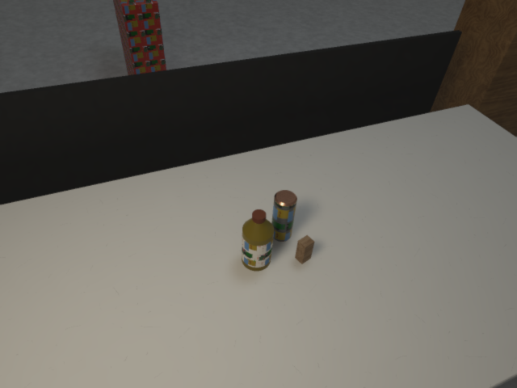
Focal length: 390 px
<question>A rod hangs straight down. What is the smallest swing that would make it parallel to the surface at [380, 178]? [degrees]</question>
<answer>90</answer>
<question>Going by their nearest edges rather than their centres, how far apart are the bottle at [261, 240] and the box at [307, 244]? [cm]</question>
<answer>5.8</answer>
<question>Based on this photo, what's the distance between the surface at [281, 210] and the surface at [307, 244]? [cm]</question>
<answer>9.6</answer>
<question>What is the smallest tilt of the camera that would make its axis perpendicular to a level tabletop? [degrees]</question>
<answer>46</answer>
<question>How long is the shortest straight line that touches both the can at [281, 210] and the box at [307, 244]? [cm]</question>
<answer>4.8</answer>
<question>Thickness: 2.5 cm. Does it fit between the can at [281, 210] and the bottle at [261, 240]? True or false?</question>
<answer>true</answer>
